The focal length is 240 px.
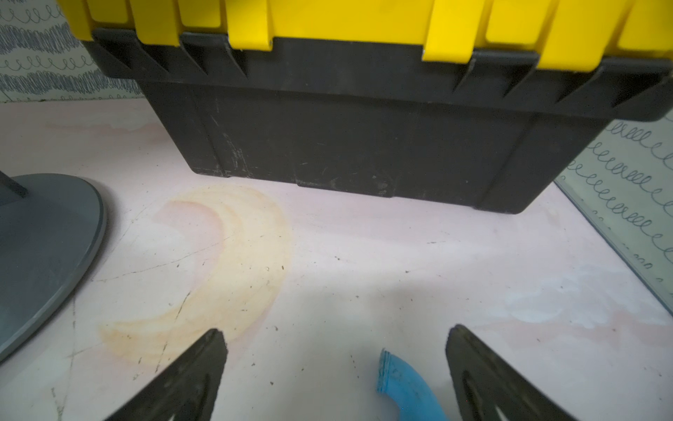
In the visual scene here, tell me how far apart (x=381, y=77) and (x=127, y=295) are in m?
0.229

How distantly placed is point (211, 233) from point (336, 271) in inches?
4.59

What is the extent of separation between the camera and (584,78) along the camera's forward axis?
112 mm

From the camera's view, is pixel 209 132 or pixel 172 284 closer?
pixel 172 284

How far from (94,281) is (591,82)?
339mm

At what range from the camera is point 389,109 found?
0.522ft

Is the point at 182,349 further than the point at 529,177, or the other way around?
the point at 529,177

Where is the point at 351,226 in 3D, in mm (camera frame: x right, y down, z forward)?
(17, 16, 215)

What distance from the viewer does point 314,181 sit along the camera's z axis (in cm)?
23.0

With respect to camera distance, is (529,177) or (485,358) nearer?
(485,358)

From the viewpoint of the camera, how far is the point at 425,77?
12.9cm

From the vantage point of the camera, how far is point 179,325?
163mm

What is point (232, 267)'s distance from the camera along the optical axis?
0.623ft

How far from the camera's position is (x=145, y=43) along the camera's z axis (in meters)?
0.134

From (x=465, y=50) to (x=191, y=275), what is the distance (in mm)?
224

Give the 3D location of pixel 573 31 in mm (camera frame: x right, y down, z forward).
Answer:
(105, -71, 102)

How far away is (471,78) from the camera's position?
124 mm

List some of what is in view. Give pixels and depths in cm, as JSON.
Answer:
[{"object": "yellow-and-black toolbox", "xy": [346, 127], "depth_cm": 17.5}]
